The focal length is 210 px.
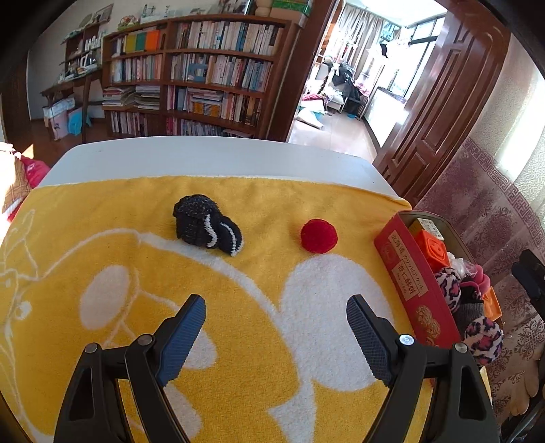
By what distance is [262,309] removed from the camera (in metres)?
0.186

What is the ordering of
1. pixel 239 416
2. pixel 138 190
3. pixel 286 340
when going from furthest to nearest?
pixel 138 190, pixel 286 340, pixel 239 416

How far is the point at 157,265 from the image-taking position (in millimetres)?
185

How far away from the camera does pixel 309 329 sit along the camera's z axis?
18.3cm

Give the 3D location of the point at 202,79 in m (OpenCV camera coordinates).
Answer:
(-0.489, -1.067, 1.033)

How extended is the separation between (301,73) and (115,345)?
1.515 metres

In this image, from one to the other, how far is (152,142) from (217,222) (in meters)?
0.298

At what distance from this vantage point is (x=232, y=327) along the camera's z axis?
0.553ft

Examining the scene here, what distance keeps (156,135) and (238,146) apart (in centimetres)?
154.3

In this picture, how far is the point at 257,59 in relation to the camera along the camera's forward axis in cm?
89.9

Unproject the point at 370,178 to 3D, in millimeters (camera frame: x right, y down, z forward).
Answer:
(217, -142, 434)

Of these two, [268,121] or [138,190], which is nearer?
[138,190]

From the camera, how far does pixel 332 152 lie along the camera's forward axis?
472 mm

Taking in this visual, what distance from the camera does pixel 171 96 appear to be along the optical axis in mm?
1131

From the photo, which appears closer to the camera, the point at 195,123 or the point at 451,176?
the point at 451,176

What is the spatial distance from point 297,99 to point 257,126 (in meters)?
0.348

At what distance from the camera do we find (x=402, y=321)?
0.208m

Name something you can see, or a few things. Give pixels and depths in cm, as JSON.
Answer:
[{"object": "white desk", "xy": [204, 157], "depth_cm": 33.1}, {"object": "red pompom", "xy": [319, 235], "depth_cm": 22.7}, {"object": "yellow towel", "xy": [136, 239], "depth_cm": 19.6}]
